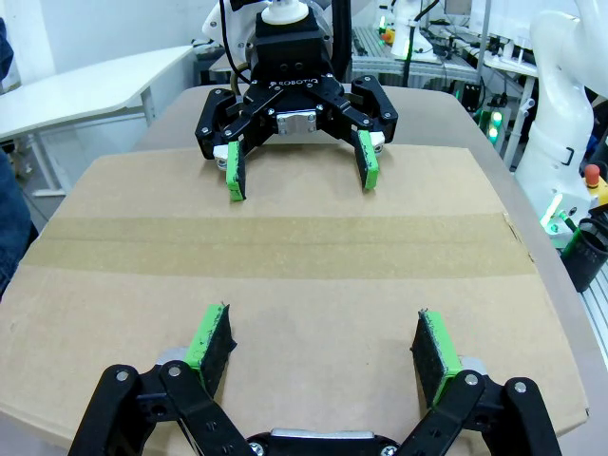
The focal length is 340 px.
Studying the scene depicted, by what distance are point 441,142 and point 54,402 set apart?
0.560 metres

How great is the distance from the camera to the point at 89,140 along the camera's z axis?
1461 mm

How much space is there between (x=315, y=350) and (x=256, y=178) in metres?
0.146

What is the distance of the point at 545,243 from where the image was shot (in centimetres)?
34.0

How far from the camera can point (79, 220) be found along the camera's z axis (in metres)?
0.223

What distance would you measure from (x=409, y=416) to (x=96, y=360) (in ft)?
0.468

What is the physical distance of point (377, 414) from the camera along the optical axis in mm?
124

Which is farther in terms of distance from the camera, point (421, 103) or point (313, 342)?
point (421, 103)

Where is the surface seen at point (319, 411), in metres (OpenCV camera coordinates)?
(0.006, 0.072, 0.127)

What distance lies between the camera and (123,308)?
166 millimetres

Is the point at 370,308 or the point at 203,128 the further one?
the point at 203,128

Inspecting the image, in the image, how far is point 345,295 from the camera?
0.564ft

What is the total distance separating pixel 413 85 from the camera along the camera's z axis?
4.643 feet

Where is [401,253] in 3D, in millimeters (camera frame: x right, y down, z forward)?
(56, 11, 193)

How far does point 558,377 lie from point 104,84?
3.803 feet

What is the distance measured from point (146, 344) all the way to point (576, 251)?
0.605 metres

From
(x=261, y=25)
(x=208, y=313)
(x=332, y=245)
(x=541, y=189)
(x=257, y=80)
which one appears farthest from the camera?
(x=541, y=189)

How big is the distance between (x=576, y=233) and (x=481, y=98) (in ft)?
4.394

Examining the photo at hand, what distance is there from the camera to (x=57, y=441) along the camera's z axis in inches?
4.26

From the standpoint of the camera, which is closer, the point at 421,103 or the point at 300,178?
the point at 300,178

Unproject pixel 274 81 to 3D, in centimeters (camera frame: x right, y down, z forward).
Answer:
(-2.5, -12.5, 26.4)

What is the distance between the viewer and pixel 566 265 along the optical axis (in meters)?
0.466

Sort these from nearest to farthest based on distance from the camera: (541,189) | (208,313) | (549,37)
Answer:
(208,313), (549,37), (541,189)
